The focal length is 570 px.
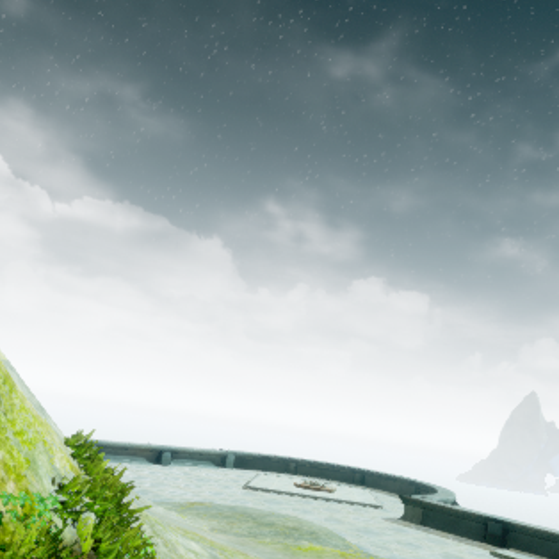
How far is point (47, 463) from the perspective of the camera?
548 cm

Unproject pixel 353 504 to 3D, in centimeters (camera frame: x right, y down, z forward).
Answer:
(299, 906, 2152)

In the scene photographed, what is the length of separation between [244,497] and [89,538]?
16.1 metres

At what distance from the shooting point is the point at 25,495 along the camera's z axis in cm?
474

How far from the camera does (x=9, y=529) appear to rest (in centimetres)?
446

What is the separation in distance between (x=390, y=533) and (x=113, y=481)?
13.4m

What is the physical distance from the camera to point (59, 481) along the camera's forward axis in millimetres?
5501

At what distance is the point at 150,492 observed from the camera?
60.5ft

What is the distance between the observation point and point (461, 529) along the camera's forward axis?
58.0ft

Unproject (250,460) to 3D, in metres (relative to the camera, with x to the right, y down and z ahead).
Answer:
(-1.46, 9.81, 29.62)

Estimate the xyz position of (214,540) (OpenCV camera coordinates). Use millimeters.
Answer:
(-1058, 4409, 9168)

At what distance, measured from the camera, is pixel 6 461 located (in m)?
4.91

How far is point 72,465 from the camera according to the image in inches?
235

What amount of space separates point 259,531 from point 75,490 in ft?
23.9

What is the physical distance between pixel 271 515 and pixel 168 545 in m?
7.90

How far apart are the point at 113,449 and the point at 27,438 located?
68.8 feet

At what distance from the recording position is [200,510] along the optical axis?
14.5 metres
